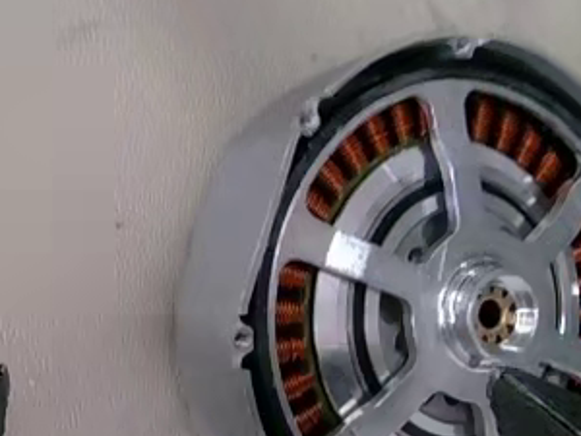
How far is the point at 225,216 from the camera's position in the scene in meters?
0.13

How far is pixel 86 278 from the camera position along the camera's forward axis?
0.12 metres

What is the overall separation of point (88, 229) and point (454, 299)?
62 mm

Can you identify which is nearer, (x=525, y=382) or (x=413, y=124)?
(x=525, y=382)

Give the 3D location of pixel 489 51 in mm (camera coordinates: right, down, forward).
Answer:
(33, -28, 141)

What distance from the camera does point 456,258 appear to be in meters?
0.13

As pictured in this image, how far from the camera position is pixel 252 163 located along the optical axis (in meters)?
0.13

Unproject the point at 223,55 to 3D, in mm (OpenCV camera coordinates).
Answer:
(-12, -29, 141)

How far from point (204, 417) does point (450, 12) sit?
0.10m

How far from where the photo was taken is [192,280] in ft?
0.42

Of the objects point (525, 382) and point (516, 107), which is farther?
point (516, 107)

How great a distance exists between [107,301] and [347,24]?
0.239ft

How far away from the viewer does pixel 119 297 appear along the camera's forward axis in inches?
4.94

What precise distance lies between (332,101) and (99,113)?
1.50 inches

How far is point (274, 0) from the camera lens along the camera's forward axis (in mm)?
148

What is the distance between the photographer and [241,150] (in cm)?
13.4

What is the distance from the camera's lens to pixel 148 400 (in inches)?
4.97

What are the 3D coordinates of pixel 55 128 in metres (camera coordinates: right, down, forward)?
(-0.038, -0.015, 0.123)

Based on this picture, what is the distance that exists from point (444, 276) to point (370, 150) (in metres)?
0.02
